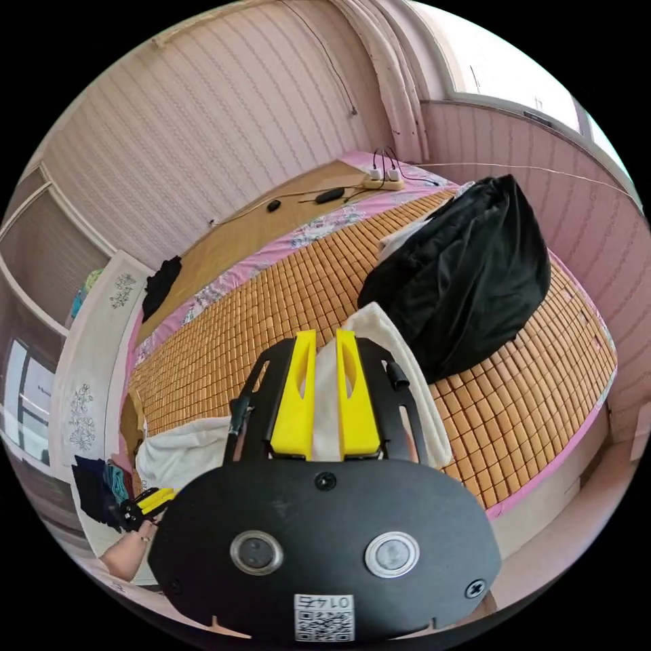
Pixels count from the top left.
> What's the spatial distance between the surface at x=264, y=192 and the power strip at x=382, y=180? I need it in centimetres.
115.2cm
> How far off is the surface at x=373, y=237 from whoever took this picture? I need it in centimetres.
57.0cm.
> The surface at x=316, y=268 from the black garment at x=468, y=270, distance? I need it in centimetres.
Around 46.1cm.
> Measure how far the surface at x=373, y=237 and the surface at x=188, y=272 are from each other. I need it in centimetres.
Estimated: 126.8cm.
> What's the range from the camera to the black garment at x=468, y=270? I need it in centimetres.
22.3cm, roughly.
> So how far away from us is the power strip at x=382, y=180 in this picture? I need it in centimetres.
Maybe 69.1cm.
> Which of these is closer to the viewer: the surface at x=264, y=192 or the surface at x=486, y=312?
The surface at x=486, y=312 is the nearer one.
> Now find how far the surface at x=486, y=312 is from the surface at x=227, y=393. I need it in centimetres.
About 64.2cm apart.
